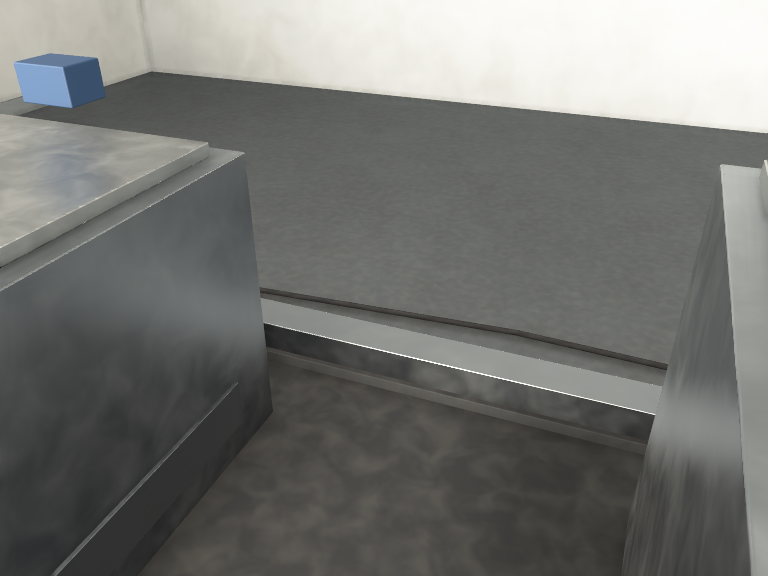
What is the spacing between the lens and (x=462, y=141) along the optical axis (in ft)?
16.216

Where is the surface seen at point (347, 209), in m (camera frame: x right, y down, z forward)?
(-0.210, -0.451, 3.873)

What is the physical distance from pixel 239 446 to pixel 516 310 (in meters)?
2.110

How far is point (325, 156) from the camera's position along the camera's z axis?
15.303ft

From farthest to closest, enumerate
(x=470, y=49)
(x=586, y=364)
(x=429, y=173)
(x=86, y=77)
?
(x=470, y=49)
(x=429, y=173)
(x=586, y=364)
(x=86, y=77)

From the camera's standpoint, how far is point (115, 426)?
0.709 metres

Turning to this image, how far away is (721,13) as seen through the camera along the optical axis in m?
4.845

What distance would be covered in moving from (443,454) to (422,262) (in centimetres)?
237.0

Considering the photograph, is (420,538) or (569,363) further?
(569,363)

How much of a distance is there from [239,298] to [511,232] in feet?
9.396

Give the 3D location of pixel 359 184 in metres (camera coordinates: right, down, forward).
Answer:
(-0.153, -0.647, 4.209)

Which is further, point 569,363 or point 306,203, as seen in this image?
point 306,203

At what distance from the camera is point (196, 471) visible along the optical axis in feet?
2.838

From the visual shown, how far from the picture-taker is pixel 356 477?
932 mm

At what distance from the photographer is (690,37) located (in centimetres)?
498.8

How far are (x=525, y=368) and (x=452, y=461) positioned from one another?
186 mm

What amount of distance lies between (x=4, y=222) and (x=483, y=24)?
17.836 ft

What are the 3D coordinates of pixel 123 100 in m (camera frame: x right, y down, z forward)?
(-2.305, -1.659, 5.962)

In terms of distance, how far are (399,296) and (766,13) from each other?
12.147ft

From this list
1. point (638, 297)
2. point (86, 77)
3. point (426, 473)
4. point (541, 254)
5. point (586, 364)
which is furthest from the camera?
point (541, 254)

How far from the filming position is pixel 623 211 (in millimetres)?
3839

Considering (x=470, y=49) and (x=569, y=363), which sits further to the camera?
(x=470, y=49)

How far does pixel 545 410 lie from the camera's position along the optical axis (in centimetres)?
100.8
